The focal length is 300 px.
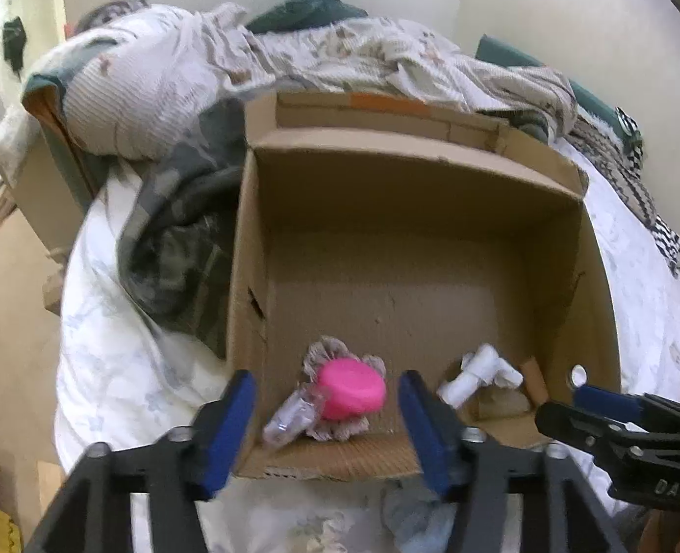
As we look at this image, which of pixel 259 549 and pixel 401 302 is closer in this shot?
pixel 259 549

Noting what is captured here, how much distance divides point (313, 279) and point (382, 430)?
0.452 ft

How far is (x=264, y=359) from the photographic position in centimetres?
21.7

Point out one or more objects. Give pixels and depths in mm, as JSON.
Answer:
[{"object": "pink puff", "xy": [353, 395], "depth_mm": 180}, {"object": "cardboard box", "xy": [409, 237], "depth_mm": 285}, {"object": "bed", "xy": [124, 369], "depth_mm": 202}]

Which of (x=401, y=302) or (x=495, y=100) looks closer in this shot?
(x=401, y=302)

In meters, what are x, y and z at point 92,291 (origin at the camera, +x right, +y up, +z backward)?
(-0.267, -0.011, -0.246)

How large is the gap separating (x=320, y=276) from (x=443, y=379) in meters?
0.138

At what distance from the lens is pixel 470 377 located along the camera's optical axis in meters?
0.218

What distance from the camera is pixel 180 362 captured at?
22.1 cm

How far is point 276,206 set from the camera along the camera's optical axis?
230mm

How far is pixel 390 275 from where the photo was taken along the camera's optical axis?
0.880 ft

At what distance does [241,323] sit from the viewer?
147 millimetres

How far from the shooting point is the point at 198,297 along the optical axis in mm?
224

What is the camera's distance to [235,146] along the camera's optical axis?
1.028 feet

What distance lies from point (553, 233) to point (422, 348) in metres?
0.183

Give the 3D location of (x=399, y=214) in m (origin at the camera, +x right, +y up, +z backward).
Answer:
(0.050, 0.053, -0.249)

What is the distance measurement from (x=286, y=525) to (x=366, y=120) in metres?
0.406

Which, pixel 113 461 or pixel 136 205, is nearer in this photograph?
pixel 113 461
